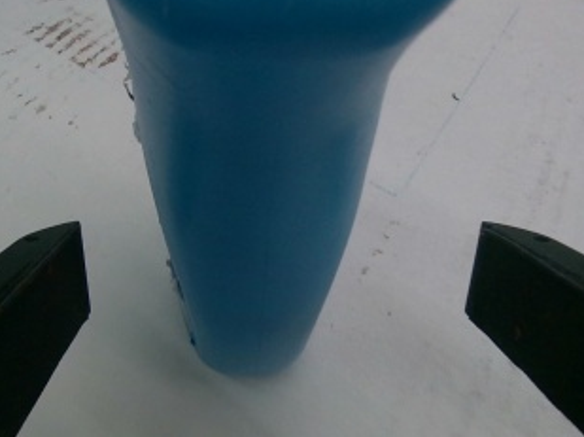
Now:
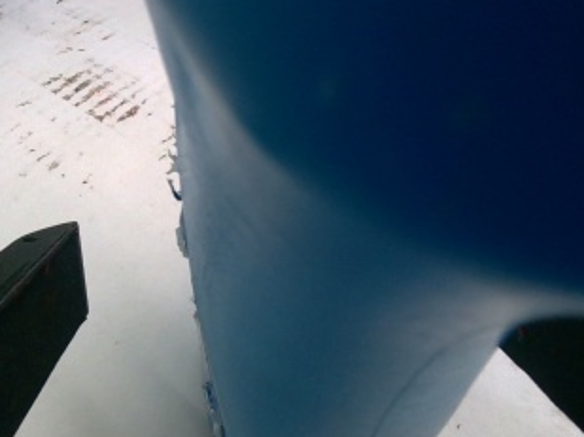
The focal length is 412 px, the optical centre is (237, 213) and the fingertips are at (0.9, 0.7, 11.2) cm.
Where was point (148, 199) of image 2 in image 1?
[128, 136]
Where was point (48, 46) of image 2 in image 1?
out of view
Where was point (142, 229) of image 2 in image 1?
[124, 163]
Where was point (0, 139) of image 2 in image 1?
out of view
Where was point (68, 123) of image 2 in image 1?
[53, 70]
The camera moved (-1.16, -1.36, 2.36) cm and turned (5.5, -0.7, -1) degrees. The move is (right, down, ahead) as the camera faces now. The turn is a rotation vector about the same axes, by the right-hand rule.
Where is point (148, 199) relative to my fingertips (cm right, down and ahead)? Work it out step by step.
In image 1: (128, 136)
Lens distortion: small
With the camera's turn undone = (128, 136) rotated by (-5.5, 0.7, 1) degrees = (136, 175)
Shift in y = 175 - 199 = -24 px
Pixels from centre = 175 - 213 = -38 px
Depth = (focal length * move down - pixels from centre * move ahead) / shift = (412 * (-1.36) - (-38) * 2.36) / (-24) = (-560.32 - (-89.68)) / (-24) = -470.64 / (-24) = 19.6 cm
Right of the camera = (x - centre x) * depth / focal length = (148 - 237) * 19.6 / 412 = -4.2 cm
Down from the camera = (y - centre y) * depth / focal length = (199 - 213) * 19.6 / 412 = -0.7 cm
From the fingertips = (right, down, depth) - fingertips = (-4.2, -0.7, 19.6) - (0.9, 0.7, 11.2) = (-5.1, -1.4, 8.4) cm
Would closing now pinch that exact spot? no
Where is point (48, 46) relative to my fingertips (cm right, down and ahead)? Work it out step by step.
In image 1: out of view, so can't triangulate
Estimated depth ~ 29.2 cm
Right of the camera = (x - centre x) * depth / focal length = (48 - 237) * 29.2 / 412 = -13.4 cm
Down from the camera = (y - centre y) * depth / focal length = (46 - 213) * 29.2 / 412 = -11.8 cm
From the fingertips = (right, down, depth) - fingertips = (-13.4, -11.8, 29.2) - (0.9, 0.7, 11.2) = (-14.3, -12.5, 18.0) cm
Would closing now pinch that exact spot? no
